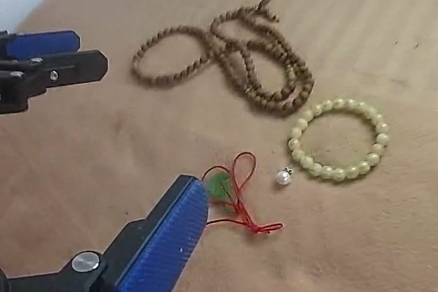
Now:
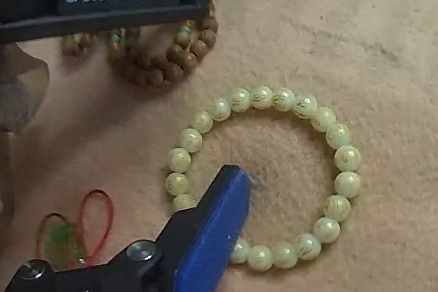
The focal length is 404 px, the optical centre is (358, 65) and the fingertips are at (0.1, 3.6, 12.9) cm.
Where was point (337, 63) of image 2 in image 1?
[376, 87]
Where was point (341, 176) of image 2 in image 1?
[380, 135]
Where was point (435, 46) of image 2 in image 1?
[426, 78]
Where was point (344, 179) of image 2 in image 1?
[381, 136]
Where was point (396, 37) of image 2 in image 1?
[405, 75]
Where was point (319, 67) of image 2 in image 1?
[367, 90]
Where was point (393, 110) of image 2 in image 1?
[403, 107]
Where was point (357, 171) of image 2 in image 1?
[387, 133]
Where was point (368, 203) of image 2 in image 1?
[391, 148]
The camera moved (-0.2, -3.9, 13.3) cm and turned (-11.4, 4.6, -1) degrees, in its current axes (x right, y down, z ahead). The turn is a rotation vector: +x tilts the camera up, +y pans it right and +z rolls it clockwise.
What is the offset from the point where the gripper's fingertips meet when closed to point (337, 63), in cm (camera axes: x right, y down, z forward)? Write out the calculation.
Same point in image 1: (376, 87)
Lens distortion: small
Corrected for the turn = (376, 87) rotated by (11.4, -4.6, 1) degrees = (344, 6)
Disparity in y = 6 - 63 = -57 px
Pixels from centre = 6 - 65 = -59 px
Depth = (focal length * move down - pixels from centre * move ahead) / disparity = (404 * (-3.9) - (-59) * 13.3) / (-57) = (-1575.6 - (-784.7)) / (-57) = -790.9 / (-57) = 13.9 cm
Right of the camera = (x - centre x) * depth / focal length = (337 - 358) * 13.9 / 404 = -0.7 cm
Down from the camera = (y - centre y) * depth / focal length = (63 - 65) * 13.9 / 404 = -0.1 cm
From the fingertips = (right, down, depth) - fingertips = (-0.7, -0.1, 13.9) - (0.1, 3.6, 12.9) = (-0.8, -3.7, 1.0) cm
Between the fingers? no
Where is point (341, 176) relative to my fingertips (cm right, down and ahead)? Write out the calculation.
Same point in image 1: (380, 135)
Lens distortion: small
Corrected for the turn = (380, 135) rotated by (11.4, -4.6, 1) degrees = (347, 54)
Disparity in y = 54 - 176 = -122 px
Pixels from centre = 54 - 65 = -11 px
Depth = (focal length * move down - pixels from centre * move ahead) / disparity = (404 * (-3.9) - (-11) * 13.3) / (-122) = (-1575.6 - (-146.3)) / (-122) = -1429.3 / (-122) = 11.7 cm
Right of the camera = (x - centre x) * depth / focal length = (341 - 358) * 11.7 / 404 = -0.5 cm
Down from the camera = (y - centre y) * depth / focal length = (176 - 65) * 11.7 / 404 = 3.2 cm
From the fingertips = (right, down, depth) - fingertips = (-0.5, 3.2, 11.7) - (0.1, 3.6, 12.9) = (-0.6, -0.4, -1.2) cm
Between the fingers? yes
